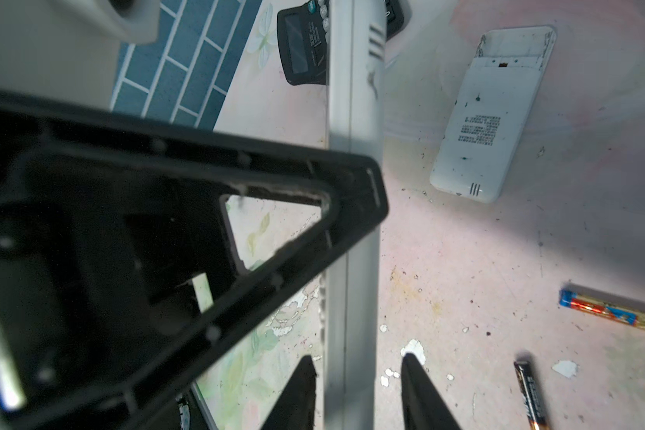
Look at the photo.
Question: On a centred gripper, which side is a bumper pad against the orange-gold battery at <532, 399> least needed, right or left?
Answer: left

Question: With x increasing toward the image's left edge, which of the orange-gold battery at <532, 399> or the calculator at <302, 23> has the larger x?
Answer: the calculator

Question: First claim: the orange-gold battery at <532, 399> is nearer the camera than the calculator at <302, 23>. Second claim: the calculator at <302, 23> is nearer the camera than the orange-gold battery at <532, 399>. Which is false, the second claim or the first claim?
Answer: the second claim

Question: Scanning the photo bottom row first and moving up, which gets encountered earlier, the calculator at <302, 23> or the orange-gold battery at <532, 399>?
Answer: the orange-gold battery

